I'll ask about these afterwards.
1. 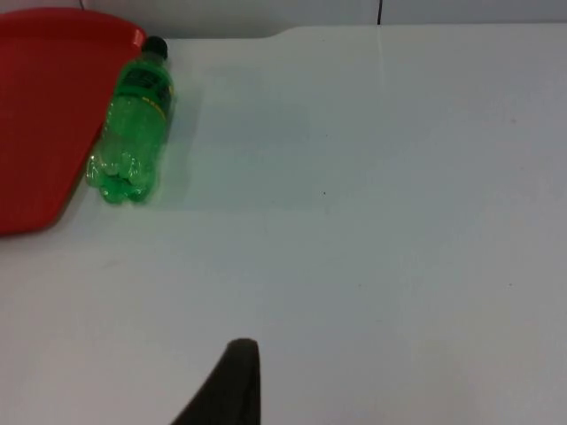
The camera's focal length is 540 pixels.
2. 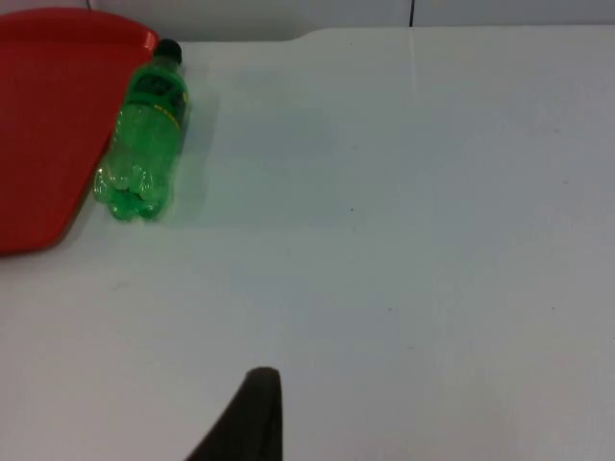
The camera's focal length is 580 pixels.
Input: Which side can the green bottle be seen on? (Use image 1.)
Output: left
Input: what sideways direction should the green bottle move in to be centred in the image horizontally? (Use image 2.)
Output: right
